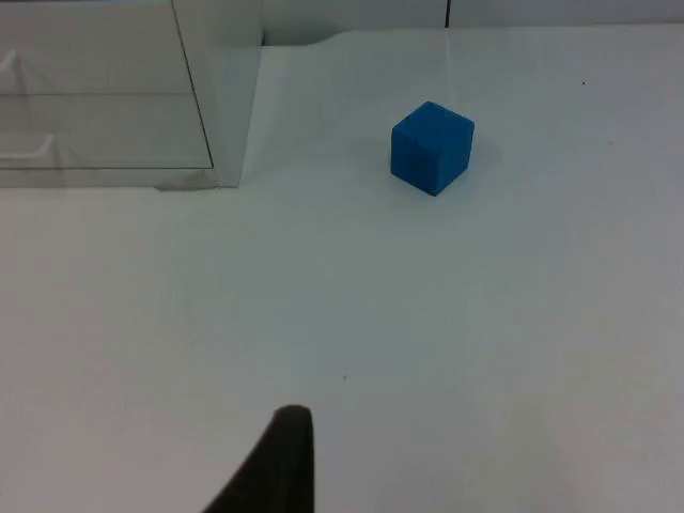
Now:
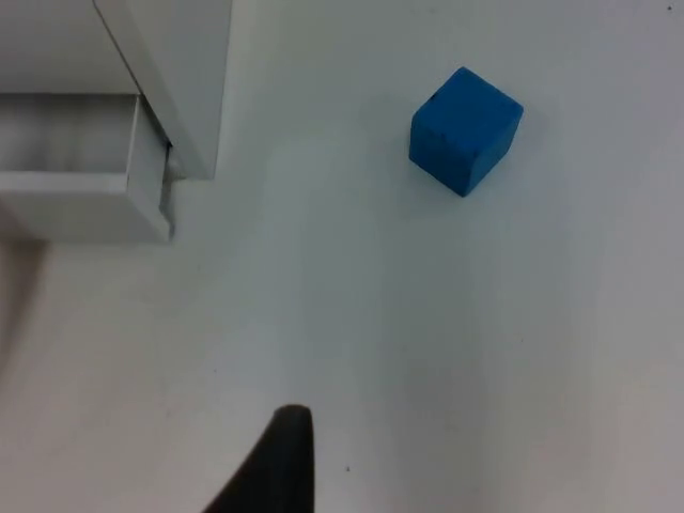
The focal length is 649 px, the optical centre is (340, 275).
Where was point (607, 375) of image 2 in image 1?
[556, 308]
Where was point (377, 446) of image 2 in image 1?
[371, 361]
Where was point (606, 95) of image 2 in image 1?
[540, 134]
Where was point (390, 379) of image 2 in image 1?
[380, 315]
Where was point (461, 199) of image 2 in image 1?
[433, 198]
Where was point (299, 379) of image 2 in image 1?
[305, 317]
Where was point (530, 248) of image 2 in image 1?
[489, 228]
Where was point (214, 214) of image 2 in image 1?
[237, 211]
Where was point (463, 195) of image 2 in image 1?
[435, 194]
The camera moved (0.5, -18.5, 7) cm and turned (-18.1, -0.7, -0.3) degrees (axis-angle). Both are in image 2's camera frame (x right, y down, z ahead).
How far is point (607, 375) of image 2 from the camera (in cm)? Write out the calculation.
In image 1: (556, 308)
Lens distortion: small
Corrected for the turn = (556, 308) rotated by (18.1, 0.7, 0.3) degrees = (573, 100)
Shift in y = 100 - 375 = -275 px
Pixels from centre = 100 - 275 = -175 px
Depth = (focal length × move down - pixels from centre × move ahead) / shift = (649 × (-18.5) - (-175) × 7) / (-275) = (-12006.5 - (-1225)) / (-275) = -10781.5 / (-275) = 39.2 cm
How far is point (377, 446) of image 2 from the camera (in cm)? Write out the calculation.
In image 1: (371, 361)
Lens distortion: small
Corrected for the turn = (371, 361) rotated by (18.1, 0.7, 0.3) degrees = (379, 154)
Shift in y = 154 - 446 = -292 px
Pixels from centre = 154 - 275 = -121 px
Depth = (focal length × move down - pixels from centre × move ahead) / shift = (649 × (-18.5) - (-121) × 7) / (-292) = (-12006.5 - (-847)) / (-292) = -11159.5 / (-292) = 38.2 cm
